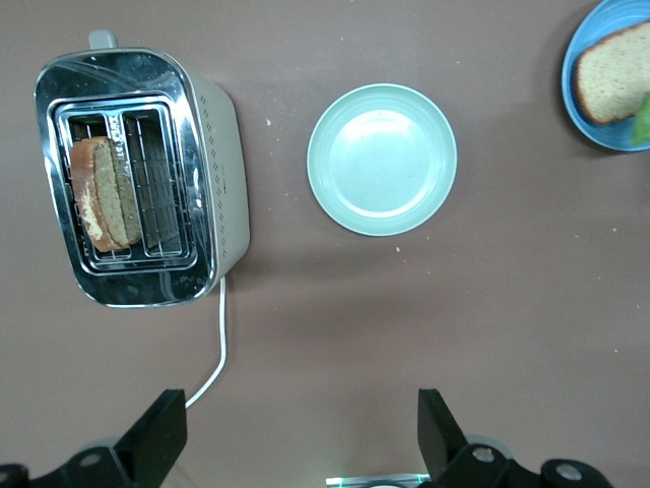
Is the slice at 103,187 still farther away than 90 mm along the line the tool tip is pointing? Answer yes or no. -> yes
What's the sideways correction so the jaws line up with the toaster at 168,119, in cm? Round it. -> left: 14 cm
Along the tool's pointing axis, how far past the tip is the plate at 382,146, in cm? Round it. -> 39 cm
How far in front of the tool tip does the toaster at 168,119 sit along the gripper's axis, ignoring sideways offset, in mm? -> 214 mm
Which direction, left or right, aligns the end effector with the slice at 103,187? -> left
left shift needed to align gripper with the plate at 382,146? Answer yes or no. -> no
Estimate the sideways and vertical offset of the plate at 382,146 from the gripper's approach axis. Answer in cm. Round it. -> right: 8 cm, up: 17 cm
